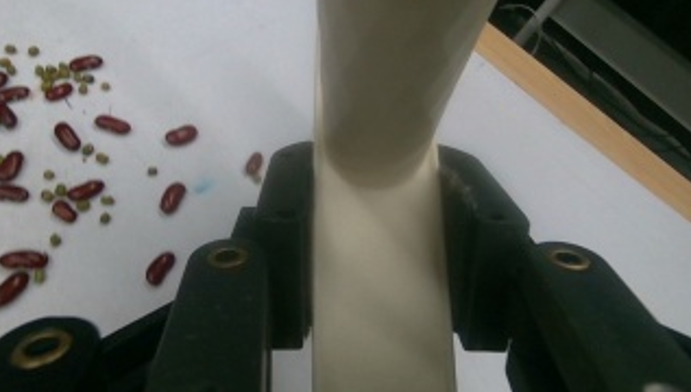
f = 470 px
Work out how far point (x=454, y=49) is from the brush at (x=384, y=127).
The distance is about 2.0cm.
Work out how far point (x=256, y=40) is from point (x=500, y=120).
The distance is about 18.8cm.
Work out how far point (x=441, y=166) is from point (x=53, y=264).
The distance is about 16.8cm.
